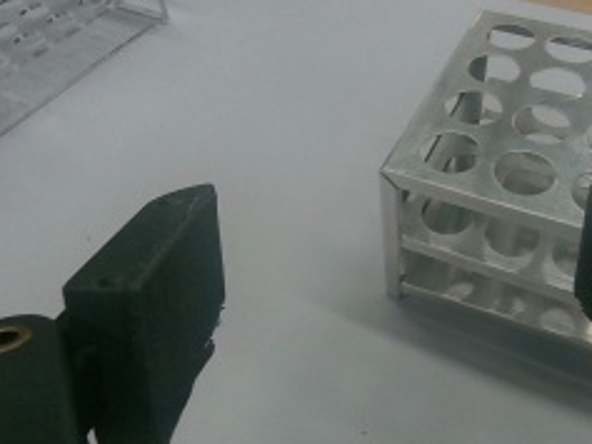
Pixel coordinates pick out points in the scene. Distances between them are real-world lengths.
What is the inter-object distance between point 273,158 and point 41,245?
0.379ft

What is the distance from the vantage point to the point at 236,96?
0.32 meters

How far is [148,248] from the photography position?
0.08 metres

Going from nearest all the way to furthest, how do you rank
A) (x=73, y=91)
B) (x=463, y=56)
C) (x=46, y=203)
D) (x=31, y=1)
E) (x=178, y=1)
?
(x=463, y=56), (x=46, y=203), (x=31, y=1), (x=73, y=91), (x=178, y=1)

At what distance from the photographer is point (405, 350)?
0.668 feet

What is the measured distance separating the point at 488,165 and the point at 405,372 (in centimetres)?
8.5

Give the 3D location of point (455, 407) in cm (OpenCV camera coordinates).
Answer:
(5.7, 6.6, 18.7)

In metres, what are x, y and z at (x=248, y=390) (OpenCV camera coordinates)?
(-0.017, 0.062, 0.204)

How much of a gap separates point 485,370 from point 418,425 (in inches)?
1.29

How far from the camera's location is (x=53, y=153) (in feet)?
1.01

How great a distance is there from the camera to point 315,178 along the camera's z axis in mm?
270

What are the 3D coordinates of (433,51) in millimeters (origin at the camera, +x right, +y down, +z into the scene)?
(85, -106, 328)

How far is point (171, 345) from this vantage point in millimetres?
82

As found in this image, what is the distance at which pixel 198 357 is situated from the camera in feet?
0.30

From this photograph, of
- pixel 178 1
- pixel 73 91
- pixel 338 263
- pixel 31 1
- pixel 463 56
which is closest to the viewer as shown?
pixel 463 56

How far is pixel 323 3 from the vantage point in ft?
1.25

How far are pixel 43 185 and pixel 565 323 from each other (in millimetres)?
254

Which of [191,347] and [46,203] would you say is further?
[46,203]

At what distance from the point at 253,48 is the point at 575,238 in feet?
0.85

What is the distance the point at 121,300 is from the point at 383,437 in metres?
0.14

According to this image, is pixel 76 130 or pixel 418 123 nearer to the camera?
pixel 418 123

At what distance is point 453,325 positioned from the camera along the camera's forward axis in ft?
0.68

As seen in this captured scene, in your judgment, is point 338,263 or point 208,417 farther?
point 338,263
